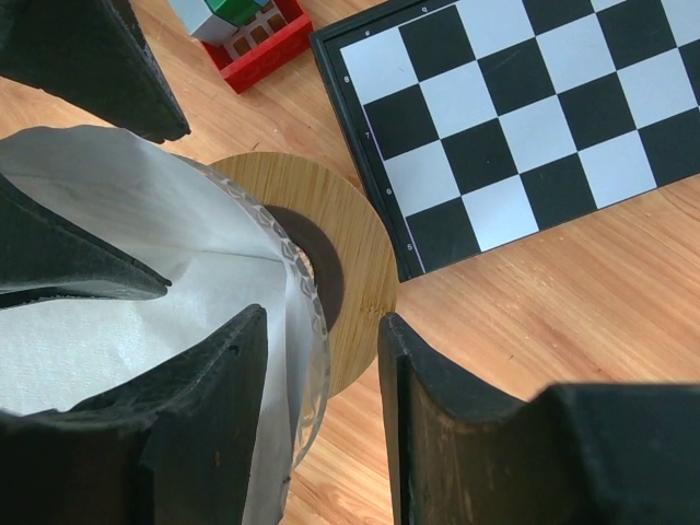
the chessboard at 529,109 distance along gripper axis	16 cm
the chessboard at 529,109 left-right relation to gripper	right
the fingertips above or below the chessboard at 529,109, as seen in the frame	below
